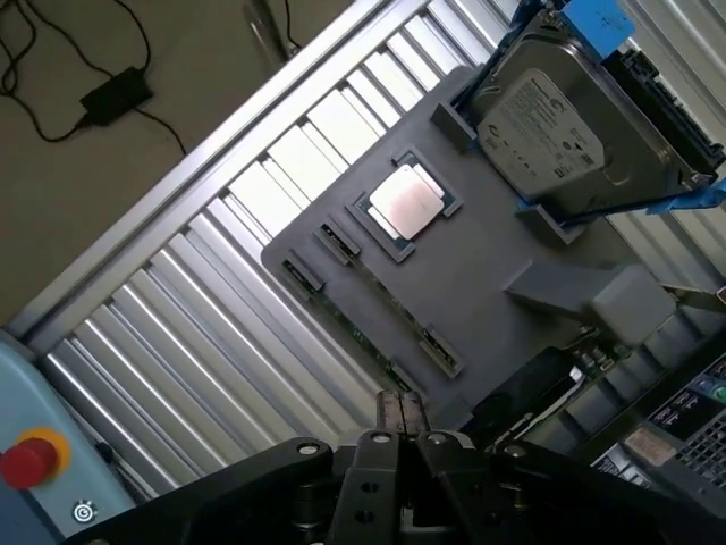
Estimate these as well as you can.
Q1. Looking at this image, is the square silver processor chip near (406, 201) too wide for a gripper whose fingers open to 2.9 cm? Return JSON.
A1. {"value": true}

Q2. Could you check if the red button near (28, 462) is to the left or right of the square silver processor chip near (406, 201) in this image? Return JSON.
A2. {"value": "left"}

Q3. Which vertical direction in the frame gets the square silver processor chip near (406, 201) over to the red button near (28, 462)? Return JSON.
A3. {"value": "down"}

